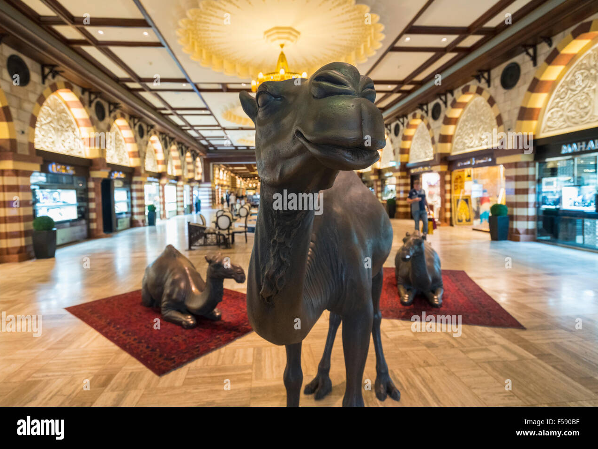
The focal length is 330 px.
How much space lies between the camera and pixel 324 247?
1743mm

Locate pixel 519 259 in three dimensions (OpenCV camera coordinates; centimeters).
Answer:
(556, 87, 846)

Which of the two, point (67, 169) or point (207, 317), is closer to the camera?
point (207, 317)

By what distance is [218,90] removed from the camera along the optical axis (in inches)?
598

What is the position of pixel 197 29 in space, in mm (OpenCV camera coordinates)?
(-2612, -5021, 8618)

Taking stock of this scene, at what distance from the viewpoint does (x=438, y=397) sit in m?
2.74

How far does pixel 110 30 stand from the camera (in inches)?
366

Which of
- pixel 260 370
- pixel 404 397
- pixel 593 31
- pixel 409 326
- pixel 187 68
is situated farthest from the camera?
pixel 187 68

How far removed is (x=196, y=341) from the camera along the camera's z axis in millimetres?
3913

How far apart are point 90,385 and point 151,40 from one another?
1022cm

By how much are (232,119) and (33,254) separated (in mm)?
12235

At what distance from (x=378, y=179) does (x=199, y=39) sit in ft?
57.6

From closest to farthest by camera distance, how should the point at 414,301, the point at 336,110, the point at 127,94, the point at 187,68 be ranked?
the point at 336,110
the point at 414,301
the point at 187,68
the point at 127,94

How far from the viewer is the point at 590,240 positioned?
947cm

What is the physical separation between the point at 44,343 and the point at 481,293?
6.25 m

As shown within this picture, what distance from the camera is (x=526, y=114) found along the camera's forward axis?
10.8m

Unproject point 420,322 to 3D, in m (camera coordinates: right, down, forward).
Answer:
(1.61, 1.30, 4.45)

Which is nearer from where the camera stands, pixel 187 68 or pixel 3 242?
pixel 3 242

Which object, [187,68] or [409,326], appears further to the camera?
[187,68]

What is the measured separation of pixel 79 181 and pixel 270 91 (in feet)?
50.2

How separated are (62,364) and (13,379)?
388 mm

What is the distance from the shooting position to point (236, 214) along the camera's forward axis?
20.2 m

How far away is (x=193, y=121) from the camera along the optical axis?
2158 centimetres
